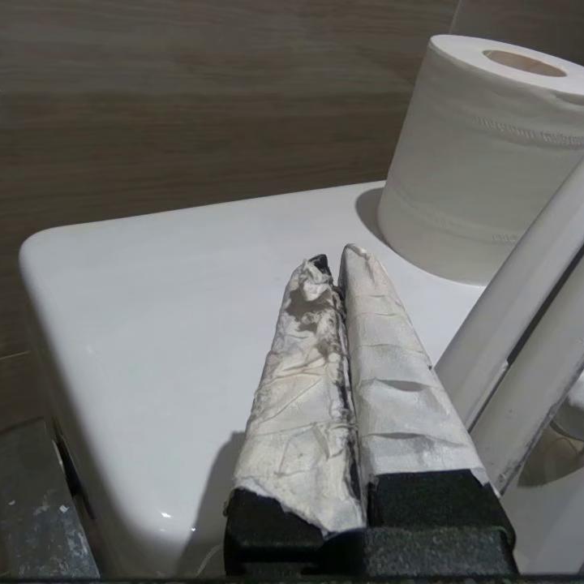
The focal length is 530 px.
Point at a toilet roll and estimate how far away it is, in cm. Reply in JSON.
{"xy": [508, 112], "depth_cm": 24.0}
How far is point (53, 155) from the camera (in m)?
0.333
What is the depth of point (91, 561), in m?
0.186
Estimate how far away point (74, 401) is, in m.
0.184
